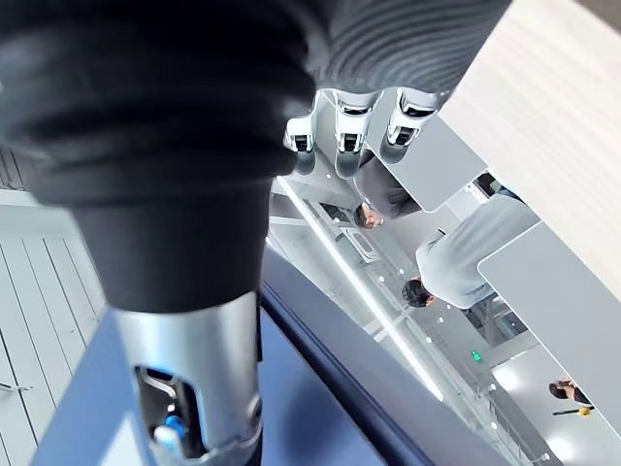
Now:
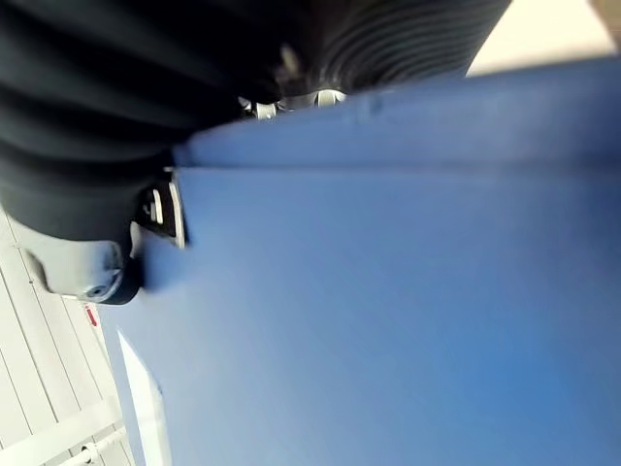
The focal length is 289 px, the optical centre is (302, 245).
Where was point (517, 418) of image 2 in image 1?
out of view
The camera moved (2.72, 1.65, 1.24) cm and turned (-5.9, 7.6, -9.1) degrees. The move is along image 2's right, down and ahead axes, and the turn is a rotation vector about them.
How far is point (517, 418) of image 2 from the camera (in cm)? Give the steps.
Match in image 1: out of view, so can't triangulate
Depth by eye: about 3.7 cm
